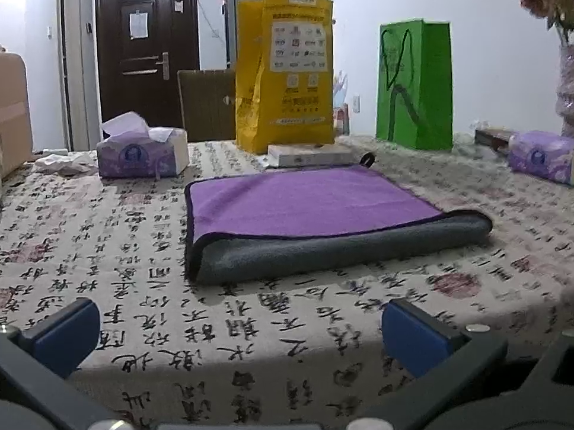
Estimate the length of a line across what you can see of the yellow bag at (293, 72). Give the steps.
True size ≈ 19.1 cm
Edges: (236, 74), (333, 72)
Size in pixels = √((333 - 236)² + (74 - 72)²) = 97 px
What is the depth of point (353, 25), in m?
2.17
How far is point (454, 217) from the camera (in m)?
0.41
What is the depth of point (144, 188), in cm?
63.3
